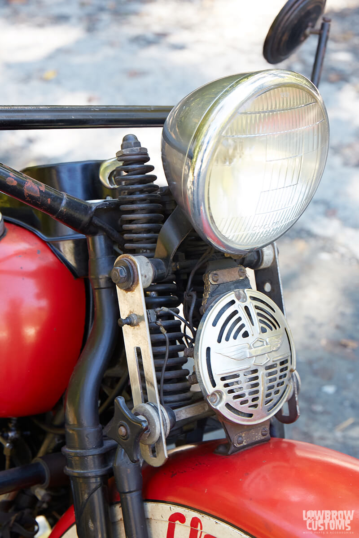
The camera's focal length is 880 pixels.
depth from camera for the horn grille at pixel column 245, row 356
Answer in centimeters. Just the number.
92.7
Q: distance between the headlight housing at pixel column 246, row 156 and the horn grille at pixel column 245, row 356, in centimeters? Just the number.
21.0
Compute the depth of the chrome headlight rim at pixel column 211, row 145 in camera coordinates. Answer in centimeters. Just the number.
84.0
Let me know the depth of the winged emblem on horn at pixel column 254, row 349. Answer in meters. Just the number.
0.935
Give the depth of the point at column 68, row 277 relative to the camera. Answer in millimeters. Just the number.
1072
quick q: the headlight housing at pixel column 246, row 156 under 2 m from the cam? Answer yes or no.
Yes
